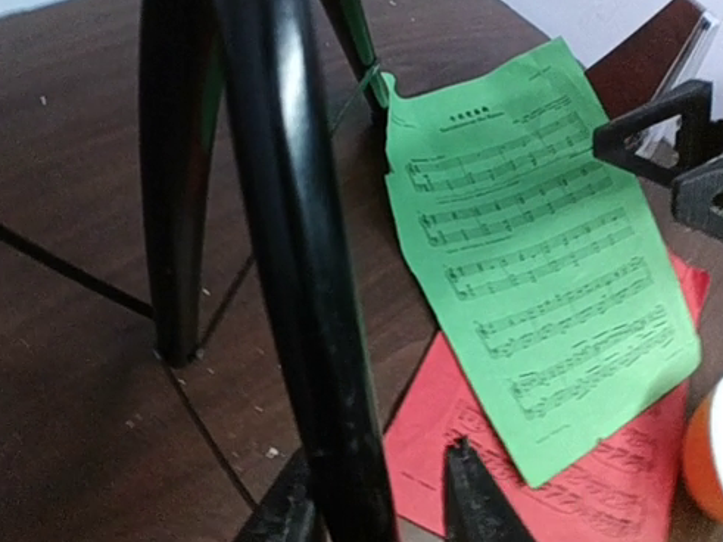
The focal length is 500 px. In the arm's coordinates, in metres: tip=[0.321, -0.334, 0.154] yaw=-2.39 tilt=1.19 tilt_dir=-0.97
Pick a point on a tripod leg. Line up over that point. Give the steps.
Tripod leg: at (274, 78)
Spot straight below the gripper: (282, 522)
Error right in the picture ≈ -0.037 m
Error up in the picture ≈ 0.024 m
Picture right, in the arm's axes = (cos(yaw), sin(yaw)) = (cos(-2.39), sin(-2.39)) = (-0.731, -0.683)
Picture up, in the arm's axes = (-sin(yaw), cos(yaw)) = (0.683, -0.731)
Move = error right · picture right + error up · picture up = -0.037 · (-0.731, -0.683) + 0.024 · (0.683, -0.731) = (0.043, 0.008) m
Target = tip + move = (0.321, -0.334) + (0.043, 0.008) = (0.364, -0.326) m
Length of the move = √(0.043² + 0.008²) = 0.044 m
Lined up before the move (within 0.02 m)? 0.044 ≥ 0.02, so no
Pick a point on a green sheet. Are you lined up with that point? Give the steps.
Green sheet: at (533, 248)
Spot straight below the gripper: (282, 522)
Error right in the picture ≈ 0.160 m
Error up in the picture ≈ 0.191 m
Picture right, in the arm's axes = (cos(yaw), sin(yaw)) = (cos(-2.39), sin(-2.39)) = (-0.731, -0.683)
Picture up, in the arm's axes = (-sin(yaw), cos(yaw)) = (0.683, -0.731)
Move = error right · picture right + error up · picture up = 0.160 · (-0.731, -0.683) + 0.191 · (0.683, -0.731) = (0.013, -0.249) m
Target = tip + move = (0.321, -0.334) + (0.013, -0.249) = (0.334, -0.583) m
Length of the move = √(0.013² + (-0.249)²) = 0.249 m
Lined up (within 0.02 m)? 0.249 ≥ 0.02, so no
